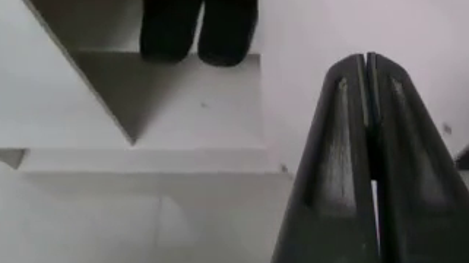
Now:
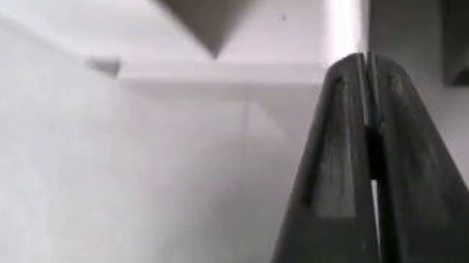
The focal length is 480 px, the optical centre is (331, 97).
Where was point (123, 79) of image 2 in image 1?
[25, 171]
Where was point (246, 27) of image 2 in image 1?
[165, 114]
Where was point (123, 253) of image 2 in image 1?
out of view
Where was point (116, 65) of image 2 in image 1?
[20, 154]
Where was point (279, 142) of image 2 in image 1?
[193, 233]
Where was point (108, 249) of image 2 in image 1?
out of view
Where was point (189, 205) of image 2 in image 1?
out of view
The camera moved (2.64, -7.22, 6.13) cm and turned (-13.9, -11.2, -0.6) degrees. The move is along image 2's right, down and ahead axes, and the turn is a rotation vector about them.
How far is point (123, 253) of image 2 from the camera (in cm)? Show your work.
In image 1: out of view, so can't triangulate
Depth by eye ≈ 103.1 cm
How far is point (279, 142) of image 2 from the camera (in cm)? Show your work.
In image 1: (193, 233)
Lens distortion: small
With the camera's turn undone = (193, 233) rotated by (13.9, 11.2, 0.6) degrees = (293, 109)
Disparity in y = 109 - 142 = -33 px
Pixels from centre = 109 - 97 = 12 px
Depth = (focal length × move down - pixels from centre × move ahead) / disparity = (480 × (-7.22) - 12 × 6.13) / (-33) = (-3465.6 - 73.56) / (-33) = -3539.16 / (-33) = 107.2 cm
